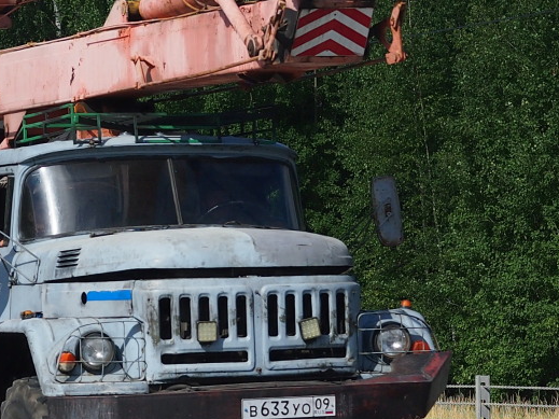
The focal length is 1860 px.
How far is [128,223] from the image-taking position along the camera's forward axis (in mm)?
12010

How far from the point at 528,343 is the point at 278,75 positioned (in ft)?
102

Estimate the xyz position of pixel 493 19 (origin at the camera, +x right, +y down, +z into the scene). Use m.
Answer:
(5.09, -4.51, 44.88)

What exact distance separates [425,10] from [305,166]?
5.01 m

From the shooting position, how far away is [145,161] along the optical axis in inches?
484

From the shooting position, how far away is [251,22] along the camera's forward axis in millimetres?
12566

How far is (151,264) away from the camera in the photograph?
11.2m

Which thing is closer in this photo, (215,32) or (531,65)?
(215,32)

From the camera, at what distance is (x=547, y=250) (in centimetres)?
4275

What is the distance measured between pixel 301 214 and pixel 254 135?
2.17ft

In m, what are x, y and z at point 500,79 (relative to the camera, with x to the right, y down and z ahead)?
(5.15, -3.05, 44.04)

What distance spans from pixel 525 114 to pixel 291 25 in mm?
31337

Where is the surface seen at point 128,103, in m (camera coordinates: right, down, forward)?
(-1.14, -0.80, 14.10)

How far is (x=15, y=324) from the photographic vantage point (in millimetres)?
11614

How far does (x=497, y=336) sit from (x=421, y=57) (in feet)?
25.6

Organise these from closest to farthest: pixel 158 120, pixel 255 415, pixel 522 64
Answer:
pixel 255 415 < pixel 158 120 < pixel 522 64

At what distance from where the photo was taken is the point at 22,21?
50575 millimetres

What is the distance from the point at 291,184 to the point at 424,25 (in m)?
35.1

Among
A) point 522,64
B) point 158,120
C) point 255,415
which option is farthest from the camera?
point 522,64

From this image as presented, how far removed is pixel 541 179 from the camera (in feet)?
140

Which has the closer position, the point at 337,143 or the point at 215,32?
the point at 215,32

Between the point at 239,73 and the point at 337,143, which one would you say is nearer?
the point at 239,73

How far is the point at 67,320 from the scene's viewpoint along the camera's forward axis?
11.2 m
